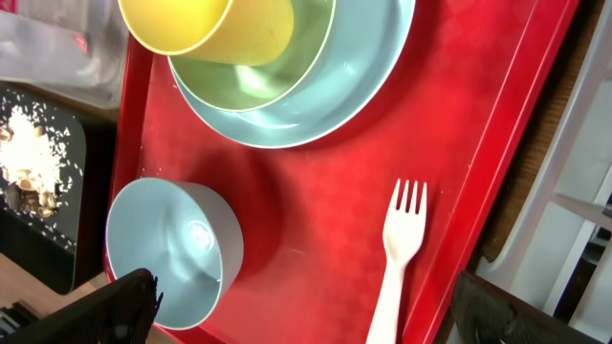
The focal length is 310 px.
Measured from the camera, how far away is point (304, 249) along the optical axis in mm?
237

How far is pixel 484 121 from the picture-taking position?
0.182m

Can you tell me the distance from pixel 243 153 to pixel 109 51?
17.6cm

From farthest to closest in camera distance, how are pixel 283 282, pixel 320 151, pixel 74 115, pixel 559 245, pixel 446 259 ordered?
pixel 74 115 → pixel 283 282 → pixel 320 151 → pixel 446 259 → pixel 559 245

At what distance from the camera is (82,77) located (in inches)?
12.26

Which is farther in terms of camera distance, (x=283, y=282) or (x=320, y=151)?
(x=283, y=282)

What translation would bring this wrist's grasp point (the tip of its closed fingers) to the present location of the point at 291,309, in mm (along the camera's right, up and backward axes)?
(-9, -76, -153)

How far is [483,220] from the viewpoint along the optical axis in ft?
0.578

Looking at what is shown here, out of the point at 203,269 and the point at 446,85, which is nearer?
the point at 446,85

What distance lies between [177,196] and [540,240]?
25.6 centimetres

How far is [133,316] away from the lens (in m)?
0.083

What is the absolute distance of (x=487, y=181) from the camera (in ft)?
0.580

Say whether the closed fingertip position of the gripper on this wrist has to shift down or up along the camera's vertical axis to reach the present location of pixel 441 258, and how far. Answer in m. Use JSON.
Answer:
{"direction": "down", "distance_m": 0.021}

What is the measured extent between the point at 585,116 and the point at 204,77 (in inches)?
8.06

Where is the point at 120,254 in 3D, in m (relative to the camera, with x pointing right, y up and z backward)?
(-0.155, -0.071, -0.261)

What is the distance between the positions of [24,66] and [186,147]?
244 millimetres

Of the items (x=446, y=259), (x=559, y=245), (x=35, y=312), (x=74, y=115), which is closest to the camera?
(x=559, y=245)

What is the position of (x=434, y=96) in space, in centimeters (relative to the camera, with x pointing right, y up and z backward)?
(8.1, 4.6, -19.1)

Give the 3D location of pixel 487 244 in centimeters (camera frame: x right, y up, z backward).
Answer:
(11.2, -4.5, -18.7)

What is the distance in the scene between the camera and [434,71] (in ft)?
0.622

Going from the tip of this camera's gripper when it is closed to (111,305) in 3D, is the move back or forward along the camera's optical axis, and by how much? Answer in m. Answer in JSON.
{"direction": "back", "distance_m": 0.021}

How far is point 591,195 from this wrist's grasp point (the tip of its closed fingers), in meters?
0.115

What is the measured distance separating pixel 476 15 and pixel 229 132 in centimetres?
17.5

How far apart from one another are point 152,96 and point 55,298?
0.304 metres

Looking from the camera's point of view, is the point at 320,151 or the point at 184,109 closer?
the point at 320,151

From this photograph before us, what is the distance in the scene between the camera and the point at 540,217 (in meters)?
0.136

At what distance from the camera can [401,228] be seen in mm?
203
